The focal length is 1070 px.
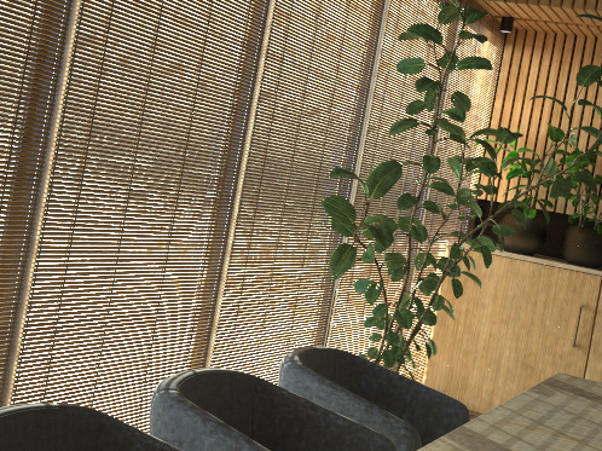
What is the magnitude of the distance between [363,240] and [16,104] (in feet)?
11.5

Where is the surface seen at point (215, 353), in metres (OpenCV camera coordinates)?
(-0.40, 0.61, 5.09)

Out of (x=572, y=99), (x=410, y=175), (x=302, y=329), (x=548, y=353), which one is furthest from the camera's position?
(x=572, y=99)

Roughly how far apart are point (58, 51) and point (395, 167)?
104 inches

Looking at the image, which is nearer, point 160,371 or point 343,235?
point 160,371

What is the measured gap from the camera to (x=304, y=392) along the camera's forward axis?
3.86 meters

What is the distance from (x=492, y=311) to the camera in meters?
8.25

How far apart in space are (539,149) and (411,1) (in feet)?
8.29

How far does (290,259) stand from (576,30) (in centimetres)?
389

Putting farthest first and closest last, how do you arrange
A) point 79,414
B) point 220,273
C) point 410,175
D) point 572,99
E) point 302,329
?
1. point 572,99
2. point 410,175
3. point 302,329
4. point 220,273
5. point 79,414

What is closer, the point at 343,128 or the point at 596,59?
the point at 343,128

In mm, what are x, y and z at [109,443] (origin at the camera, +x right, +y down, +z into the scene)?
(-484, 548, 2714)

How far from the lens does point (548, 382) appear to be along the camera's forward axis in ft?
14.8

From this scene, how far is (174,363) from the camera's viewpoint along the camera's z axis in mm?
4741

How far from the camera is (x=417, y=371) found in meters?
8.27

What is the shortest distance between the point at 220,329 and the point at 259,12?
1496mm

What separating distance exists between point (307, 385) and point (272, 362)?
1.89m

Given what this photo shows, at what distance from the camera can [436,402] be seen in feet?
14.0

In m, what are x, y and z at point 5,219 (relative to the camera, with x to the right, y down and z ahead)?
(-1.02, -0.02, 3.65)

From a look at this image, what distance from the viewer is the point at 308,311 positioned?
639cm

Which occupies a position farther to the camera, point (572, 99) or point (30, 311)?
point (572, 99)

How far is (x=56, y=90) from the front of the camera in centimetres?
361

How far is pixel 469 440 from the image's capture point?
3.16m
